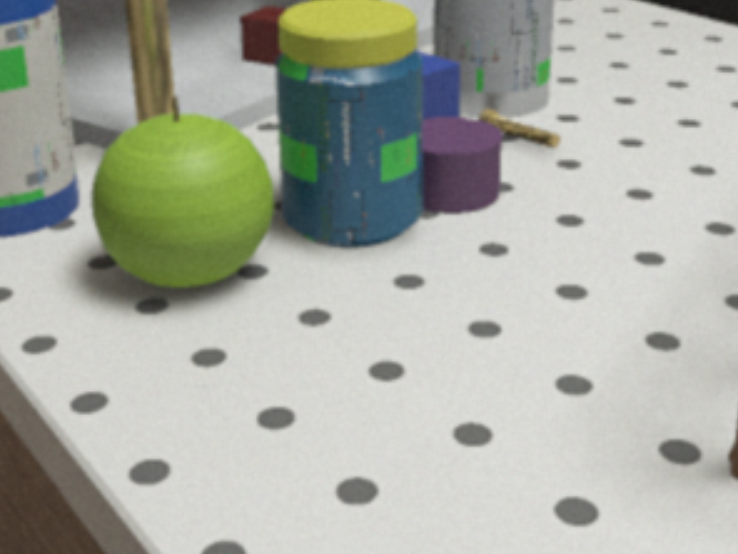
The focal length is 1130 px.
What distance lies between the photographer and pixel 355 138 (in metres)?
0.451

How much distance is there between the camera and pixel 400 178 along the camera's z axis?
468 millimetres

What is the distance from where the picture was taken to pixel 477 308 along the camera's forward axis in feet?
1.433

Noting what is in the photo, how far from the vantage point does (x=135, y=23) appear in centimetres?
51.8

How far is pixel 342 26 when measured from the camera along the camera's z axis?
442 mm

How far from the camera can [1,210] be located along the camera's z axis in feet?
1.602

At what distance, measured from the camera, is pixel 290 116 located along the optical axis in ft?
1.504

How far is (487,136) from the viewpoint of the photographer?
20.19 inches
